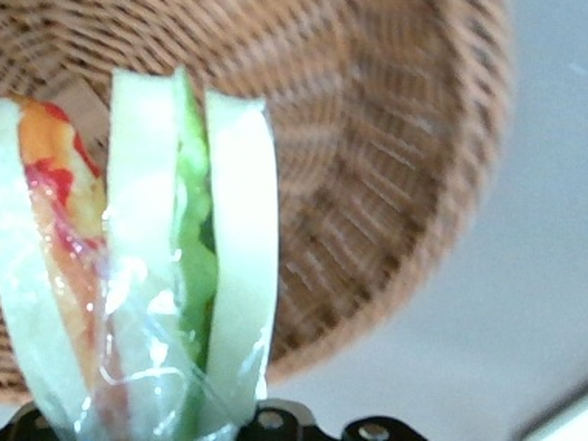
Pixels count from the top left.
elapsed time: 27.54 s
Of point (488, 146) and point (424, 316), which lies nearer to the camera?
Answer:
Point (488, 146)
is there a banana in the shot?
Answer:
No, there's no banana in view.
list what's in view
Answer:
A plastic-wrapped sandwich with white bread, a brown wicker basket, a pale grey surface and part of a black gripper.
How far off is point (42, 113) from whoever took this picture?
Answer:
11.4cm
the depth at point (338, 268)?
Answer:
26.4cm
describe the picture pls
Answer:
A wrist-camera view of a clear-wrapped sandwich with green, red and orange filling held at the black gripper, over a woven brown basket on a pale surface.
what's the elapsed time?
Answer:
The elapsed time is 27.54 s.
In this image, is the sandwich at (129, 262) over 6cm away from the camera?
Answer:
Yes
